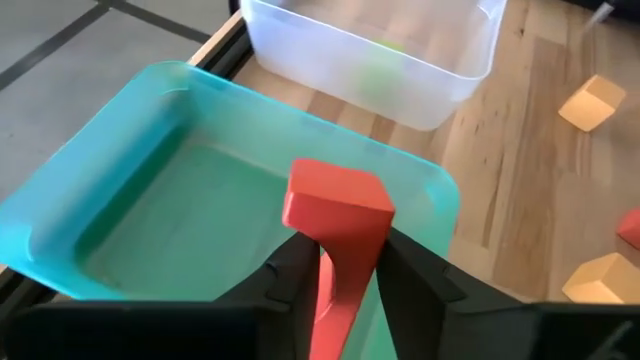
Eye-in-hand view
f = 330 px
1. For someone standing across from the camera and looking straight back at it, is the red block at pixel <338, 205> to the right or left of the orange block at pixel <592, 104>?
right
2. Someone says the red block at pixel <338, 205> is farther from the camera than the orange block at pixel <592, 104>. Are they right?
no
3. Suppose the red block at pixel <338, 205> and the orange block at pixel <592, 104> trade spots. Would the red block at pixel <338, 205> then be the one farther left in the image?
no
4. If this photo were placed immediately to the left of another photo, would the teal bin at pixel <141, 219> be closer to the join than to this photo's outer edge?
no
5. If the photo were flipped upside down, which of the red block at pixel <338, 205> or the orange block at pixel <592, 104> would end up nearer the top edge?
the red block
